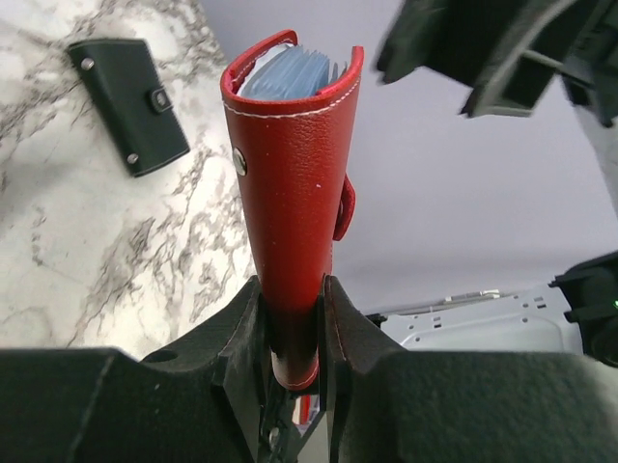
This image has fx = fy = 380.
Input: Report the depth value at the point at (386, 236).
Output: 724 millimeters
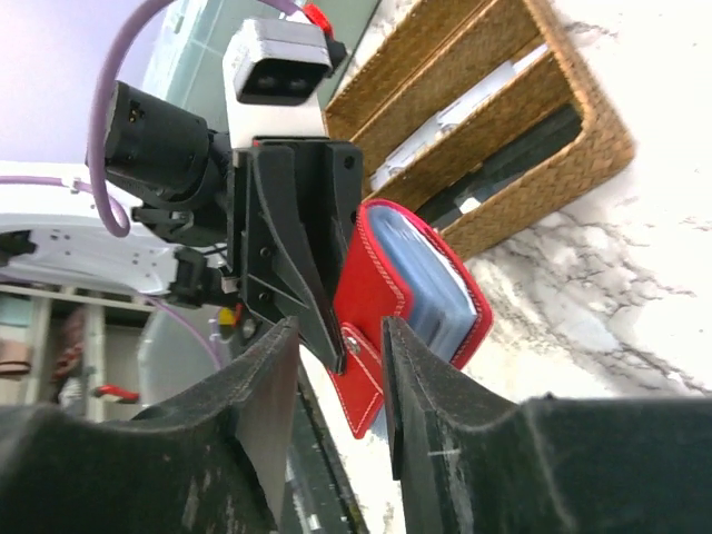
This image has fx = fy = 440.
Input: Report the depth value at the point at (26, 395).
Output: 2094 millimeters
